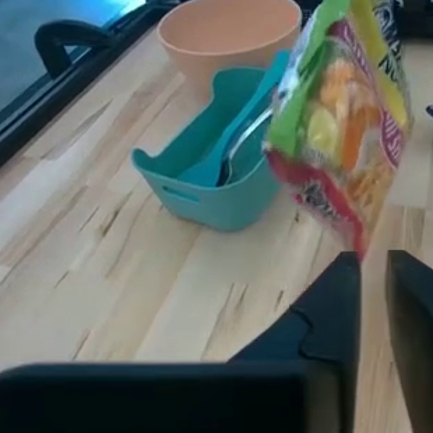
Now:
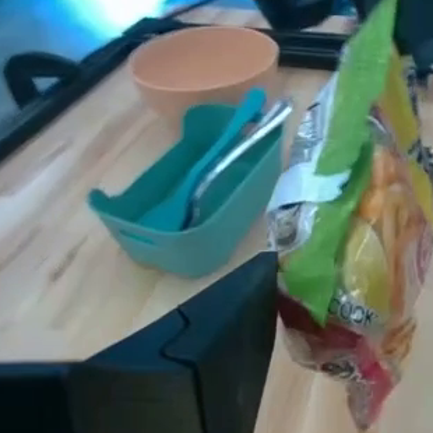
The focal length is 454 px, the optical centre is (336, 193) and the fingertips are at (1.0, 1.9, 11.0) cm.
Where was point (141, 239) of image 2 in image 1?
[182, 195]
